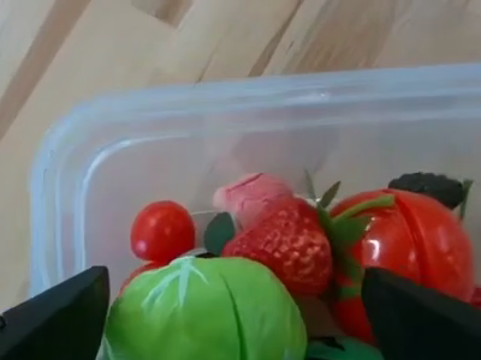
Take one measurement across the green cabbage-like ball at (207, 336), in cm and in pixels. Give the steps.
Physical size ≈ 5.0 cm
Endpoints: (106, 336), (306, 336)
Size in pixels = 306 − 106 = 200 px
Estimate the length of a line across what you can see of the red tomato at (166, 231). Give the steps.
Physical size ≈ 2.4 cm
Endpoints: (131, 231), (195, 231)
Size in pixels = 195 − 131 = 64 px
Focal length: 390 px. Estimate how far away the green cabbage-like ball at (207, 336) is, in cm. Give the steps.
Depth = focal length × physical size / size in pixels = 390 × 5.0 / 200 = 9.8 cm
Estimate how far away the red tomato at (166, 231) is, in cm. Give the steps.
Depth = focal length × physical size / size in pixels = 390 × 2.4 / 64 = 14.6 cm
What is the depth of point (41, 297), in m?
0.083
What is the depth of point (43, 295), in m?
0.084
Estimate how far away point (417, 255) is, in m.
0.112
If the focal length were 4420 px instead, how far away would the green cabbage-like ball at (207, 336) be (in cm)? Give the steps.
Depth = focal length × physical size / size in pixels = 4420 × 5.0 / 200 = 110.5 cm
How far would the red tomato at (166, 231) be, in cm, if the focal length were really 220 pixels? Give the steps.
Depth = focal length × physical size / size in pixels = 220 × 2.4 / 64 = 8.2 cm
